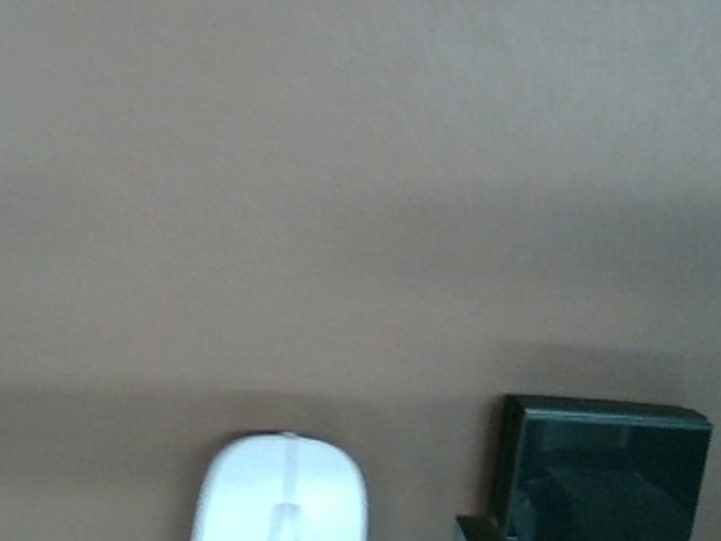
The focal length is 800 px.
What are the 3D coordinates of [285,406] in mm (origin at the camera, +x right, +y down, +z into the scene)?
(-26, 47, 275)

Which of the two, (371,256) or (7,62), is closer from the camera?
(7,62)

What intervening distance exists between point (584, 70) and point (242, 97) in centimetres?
11.5

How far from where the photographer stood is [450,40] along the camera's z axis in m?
0.265

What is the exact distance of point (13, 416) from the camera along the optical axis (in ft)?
0.841

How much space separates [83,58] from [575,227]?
6.85 inches

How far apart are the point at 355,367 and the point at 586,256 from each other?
0.089m

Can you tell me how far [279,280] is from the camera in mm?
267

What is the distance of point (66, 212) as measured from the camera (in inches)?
9.81

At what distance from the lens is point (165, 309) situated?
0.856ft

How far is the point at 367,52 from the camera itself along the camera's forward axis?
260mm

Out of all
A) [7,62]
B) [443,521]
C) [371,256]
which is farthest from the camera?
[443,521]

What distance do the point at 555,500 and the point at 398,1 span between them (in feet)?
0.566

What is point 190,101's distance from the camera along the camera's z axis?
9.90 inches

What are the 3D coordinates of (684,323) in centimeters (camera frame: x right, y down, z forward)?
(11.5, 1.9, 29.9)

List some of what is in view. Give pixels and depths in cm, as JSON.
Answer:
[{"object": "phone", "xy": [602, 509], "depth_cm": 27.8}]

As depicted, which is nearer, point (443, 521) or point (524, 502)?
point (524, 502)

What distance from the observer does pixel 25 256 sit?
0.249 m
